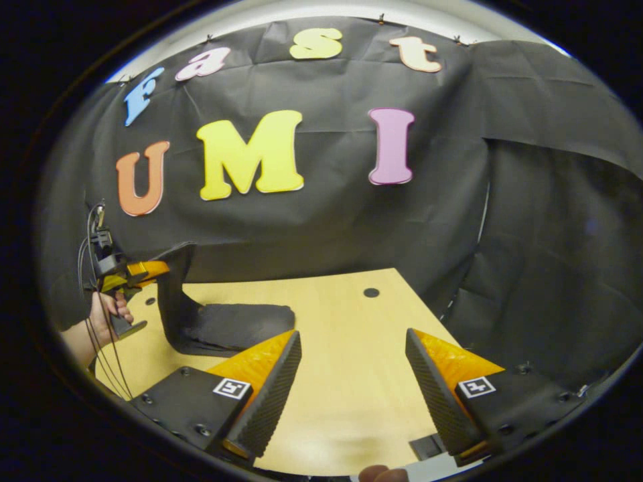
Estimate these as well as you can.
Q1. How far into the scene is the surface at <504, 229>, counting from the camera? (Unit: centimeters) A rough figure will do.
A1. around 62 cm

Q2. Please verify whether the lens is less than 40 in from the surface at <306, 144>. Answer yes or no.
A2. yes

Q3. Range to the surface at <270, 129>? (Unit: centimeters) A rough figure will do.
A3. around 59 cm

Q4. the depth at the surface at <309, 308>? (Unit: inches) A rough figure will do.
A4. around 24 in

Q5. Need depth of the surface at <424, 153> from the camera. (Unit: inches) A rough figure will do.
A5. around 25 in

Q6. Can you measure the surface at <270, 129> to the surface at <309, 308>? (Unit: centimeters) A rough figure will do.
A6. around 65 cm

